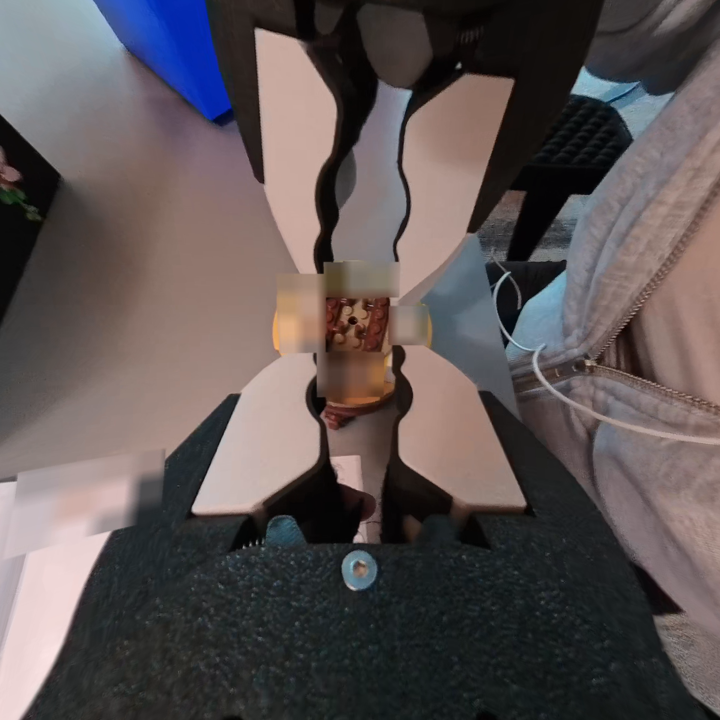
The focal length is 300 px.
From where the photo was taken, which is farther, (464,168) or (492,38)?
(464,168)

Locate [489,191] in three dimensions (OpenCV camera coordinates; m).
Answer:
(0.041, -0.053, 0.095)

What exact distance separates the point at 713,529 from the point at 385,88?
0.42m

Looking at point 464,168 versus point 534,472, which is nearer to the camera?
point 534,472

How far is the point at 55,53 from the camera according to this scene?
1.099 ft

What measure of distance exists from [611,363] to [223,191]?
1.049ft

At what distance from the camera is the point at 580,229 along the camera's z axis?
18.5cm

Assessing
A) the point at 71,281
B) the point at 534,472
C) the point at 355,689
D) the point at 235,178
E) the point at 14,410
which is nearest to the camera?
the point at 355,689

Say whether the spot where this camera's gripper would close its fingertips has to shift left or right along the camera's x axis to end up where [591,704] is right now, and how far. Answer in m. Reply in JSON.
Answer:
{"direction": "right", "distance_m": 0.028}

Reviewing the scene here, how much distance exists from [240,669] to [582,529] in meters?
0.06

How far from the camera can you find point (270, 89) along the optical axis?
0.297ft

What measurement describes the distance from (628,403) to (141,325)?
0.31 meters

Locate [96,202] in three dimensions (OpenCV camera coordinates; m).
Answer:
(-0.232, -0.138, 0.265)

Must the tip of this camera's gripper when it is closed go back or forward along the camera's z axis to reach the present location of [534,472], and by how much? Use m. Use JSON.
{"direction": "back", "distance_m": 0.075}

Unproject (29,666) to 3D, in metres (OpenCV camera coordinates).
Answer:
(-0.173, 0.160, 0.158)

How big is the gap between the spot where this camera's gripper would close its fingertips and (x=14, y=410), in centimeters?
24.4

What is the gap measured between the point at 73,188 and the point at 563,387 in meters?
0.43

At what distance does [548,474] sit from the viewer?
6.8 cm

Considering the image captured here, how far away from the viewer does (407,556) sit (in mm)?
51

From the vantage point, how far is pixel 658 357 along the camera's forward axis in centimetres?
13.3

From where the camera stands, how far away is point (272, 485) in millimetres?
67

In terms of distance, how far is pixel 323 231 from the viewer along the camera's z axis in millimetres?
117

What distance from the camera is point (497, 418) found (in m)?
0.08

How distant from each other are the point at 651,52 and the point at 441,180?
171mm

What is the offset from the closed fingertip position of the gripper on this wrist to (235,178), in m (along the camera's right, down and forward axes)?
(-0.115, -0.158, 0.134)

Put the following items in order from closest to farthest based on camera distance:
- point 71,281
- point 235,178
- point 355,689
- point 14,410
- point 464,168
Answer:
point 355,689
point 464,168
point 14,410
point 71,281
point 235,178

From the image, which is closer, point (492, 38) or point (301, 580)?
point (301, 580)
